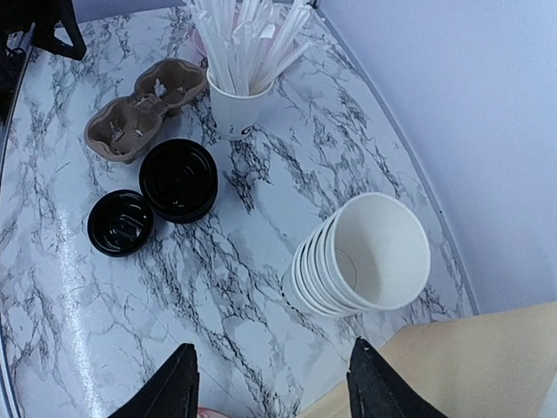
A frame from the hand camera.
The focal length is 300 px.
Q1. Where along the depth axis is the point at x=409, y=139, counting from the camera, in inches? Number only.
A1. 21

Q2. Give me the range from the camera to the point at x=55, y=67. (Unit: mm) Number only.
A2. 448

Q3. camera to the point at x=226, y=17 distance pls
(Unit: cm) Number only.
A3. 25

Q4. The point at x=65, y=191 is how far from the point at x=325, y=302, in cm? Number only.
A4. 38

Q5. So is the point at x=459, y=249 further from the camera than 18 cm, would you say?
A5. yes

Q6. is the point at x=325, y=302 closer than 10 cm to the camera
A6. no

